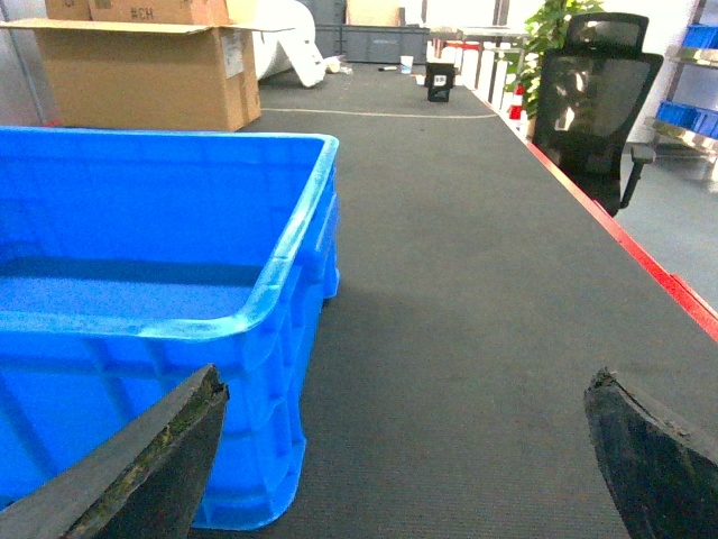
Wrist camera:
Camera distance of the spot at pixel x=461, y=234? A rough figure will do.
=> 0.69 m
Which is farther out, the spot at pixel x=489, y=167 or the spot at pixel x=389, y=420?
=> the spot at pixel x=489, y=167
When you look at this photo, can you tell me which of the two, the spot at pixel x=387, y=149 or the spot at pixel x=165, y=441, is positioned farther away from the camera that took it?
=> the spot at pixel x=387, y=149
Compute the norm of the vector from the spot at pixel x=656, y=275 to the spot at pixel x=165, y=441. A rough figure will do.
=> 0.66 m
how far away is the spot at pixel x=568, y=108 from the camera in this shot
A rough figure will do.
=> 2.09 m
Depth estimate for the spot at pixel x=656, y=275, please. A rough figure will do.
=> 0.59 m
